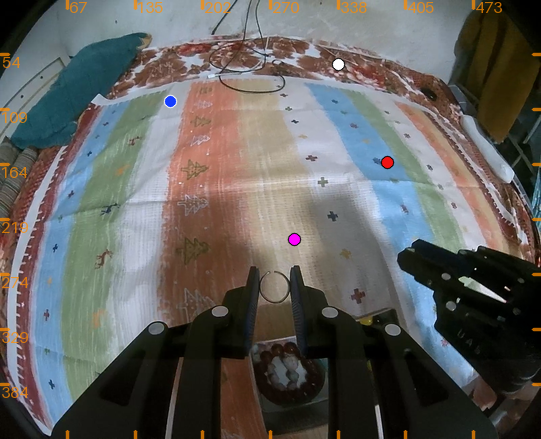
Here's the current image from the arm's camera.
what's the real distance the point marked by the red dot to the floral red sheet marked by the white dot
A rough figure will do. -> roughly 54 cm
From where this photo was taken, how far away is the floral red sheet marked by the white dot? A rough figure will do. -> roughly 60 cm
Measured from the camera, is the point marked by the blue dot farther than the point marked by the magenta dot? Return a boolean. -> true
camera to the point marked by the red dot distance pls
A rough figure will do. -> roughly 36 cm
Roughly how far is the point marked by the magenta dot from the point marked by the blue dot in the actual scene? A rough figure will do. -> roughly 43 cm
